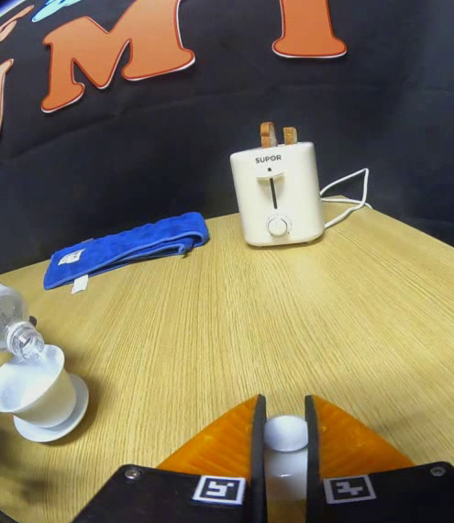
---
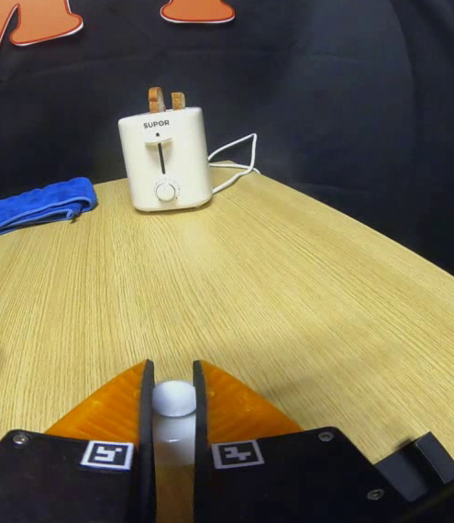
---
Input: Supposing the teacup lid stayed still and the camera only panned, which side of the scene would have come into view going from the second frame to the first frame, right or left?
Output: Left
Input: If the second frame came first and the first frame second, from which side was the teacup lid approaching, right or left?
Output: Left
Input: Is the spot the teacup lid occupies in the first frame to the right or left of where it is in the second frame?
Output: Right
